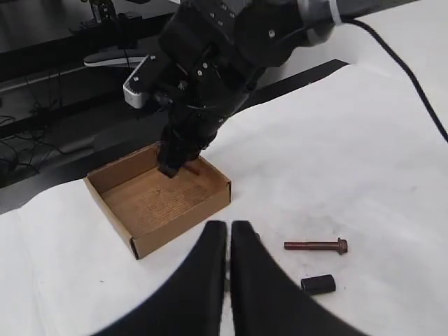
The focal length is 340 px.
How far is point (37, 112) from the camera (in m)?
2.03
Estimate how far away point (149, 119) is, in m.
1.29
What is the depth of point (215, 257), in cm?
8.9
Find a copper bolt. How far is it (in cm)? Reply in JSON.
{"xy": [339, 246], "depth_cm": 40.7}
